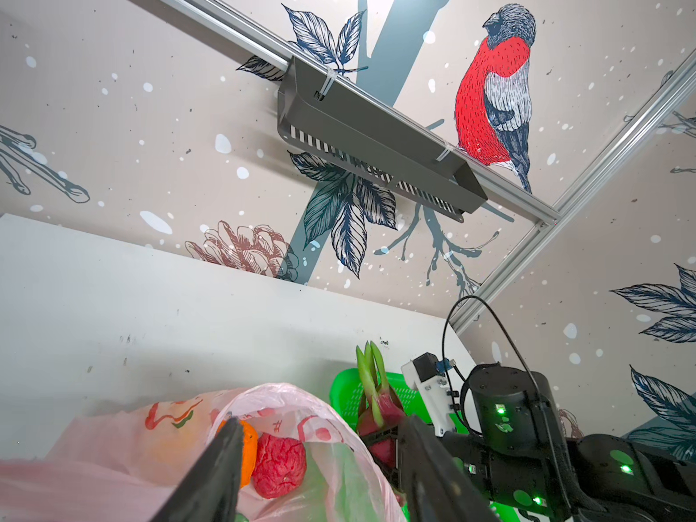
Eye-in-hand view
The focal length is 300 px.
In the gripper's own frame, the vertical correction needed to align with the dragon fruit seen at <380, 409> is 269 mm down.
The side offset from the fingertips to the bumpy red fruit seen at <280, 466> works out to 49 mm left.
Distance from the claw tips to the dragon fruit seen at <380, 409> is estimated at 355 mm.
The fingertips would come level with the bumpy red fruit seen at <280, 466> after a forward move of 153 mm.
